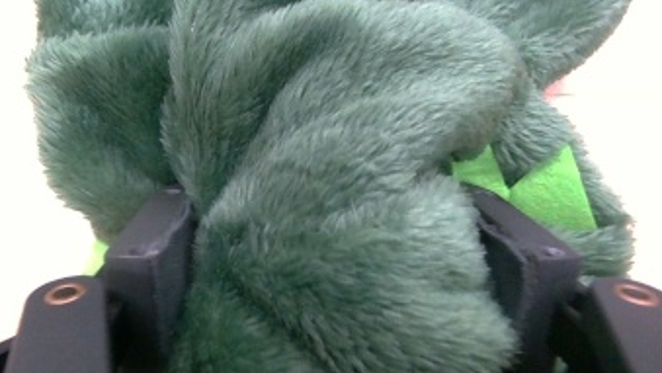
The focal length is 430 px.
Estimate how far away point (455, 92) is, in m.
0.076
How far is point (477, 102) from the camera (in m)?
0.077
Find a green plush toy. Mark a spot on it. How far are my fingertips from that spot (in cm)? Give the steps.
Where the fingertips would meet: pixel (319, 213), depth ≈ 11.2 cm
Green plush toy: pixel (311, 84), depth ≈ 8.0 cm
Ahead = object depth − fingertip depth = 8.0 − 11.2 = -3.2 cm
Right of the fingertips ≈ -0.4 cm
Down from the fingertips ≈ -2.6 cm
Total distance = √(ahead² + right² + down²) = √((-3.2)² + (-0.4)² + (-2.6)²) = 4.1 cm
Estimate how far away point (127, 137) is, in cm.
9.2
